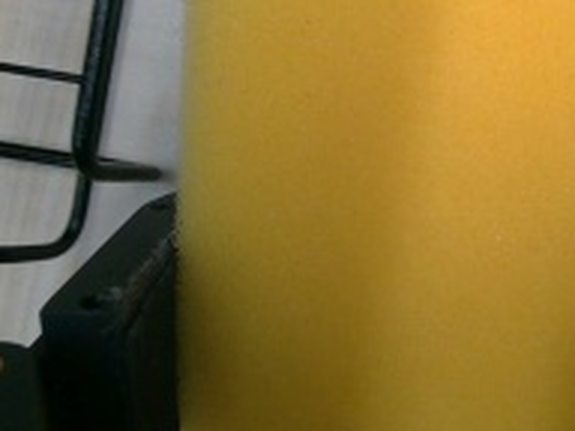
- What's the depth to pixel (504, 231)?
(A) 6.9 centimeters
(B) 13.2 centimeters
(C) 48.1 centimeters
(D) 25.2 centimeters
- A
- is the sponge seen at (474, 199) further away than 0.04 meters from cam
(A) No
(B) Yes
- B
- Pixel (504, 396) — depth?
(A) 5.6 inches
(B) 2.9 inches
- B
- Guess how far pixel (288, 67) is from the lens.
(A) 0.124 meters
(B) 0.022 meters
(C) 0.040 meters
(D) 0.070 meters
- D
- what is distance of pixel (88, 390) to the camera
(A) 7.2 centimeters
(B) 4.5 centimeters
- A
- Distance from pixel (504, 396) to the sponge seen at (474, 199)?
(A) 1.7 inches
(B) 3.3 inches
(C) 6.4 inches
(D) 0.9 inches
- D
